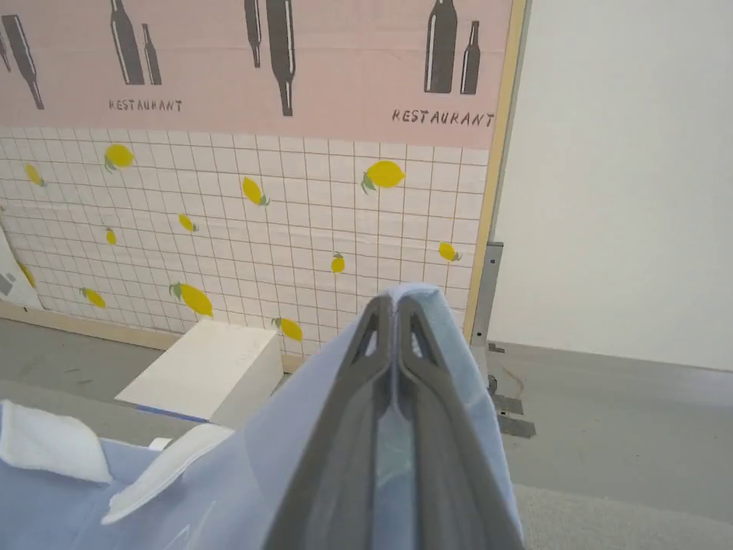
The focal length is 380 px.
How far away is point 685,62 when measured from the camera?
653mm

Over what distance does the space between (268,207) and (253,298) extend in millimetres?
249

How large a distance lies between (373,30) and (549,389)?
92.4 centimetres

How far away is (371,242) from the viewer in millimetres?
779

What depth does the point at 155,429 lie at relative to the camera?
1.465ft

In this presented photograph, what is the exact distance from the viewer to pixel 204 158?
0.783 m

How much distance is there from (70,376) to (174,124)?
2.574 feet

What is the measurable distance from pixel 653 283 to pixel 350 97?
0.802m

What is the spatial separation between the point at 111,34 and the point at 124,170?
10.58 inches

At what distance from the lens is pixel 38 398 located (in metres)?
0.505

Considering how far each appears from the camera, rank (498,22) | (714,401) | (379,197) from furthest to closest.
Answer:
(714,401) > (379,197) > (498,22)

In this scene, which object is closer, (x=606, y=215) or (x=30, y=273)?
(x=606, y=215)

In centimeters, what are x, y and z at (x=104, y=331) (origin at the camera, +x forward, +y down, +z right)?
(114.8, 17.0, -78.6)

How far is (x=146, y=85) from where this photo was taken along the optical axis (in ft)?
2.419

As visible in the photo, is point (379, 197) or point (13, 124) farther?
point (13, 124)

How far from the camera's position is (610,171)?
0.768 metres

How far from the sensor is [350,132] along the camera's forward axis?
68.7cm

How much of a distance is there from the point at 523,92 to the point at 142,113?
0.775m

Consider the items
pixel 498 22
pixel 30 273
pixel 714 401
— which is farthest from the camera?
pixel 30 273

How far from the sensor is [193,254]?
2.991 ft

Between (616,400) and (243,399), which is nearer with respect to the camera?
(243,399)

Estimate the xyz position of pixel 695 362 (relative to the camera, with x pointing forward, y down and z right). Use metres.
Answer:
(0.912, 0.225, 0.845)

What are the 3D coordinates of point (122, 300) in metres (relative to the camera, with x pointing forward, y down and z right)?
(1.059, 0.072, -0.676)
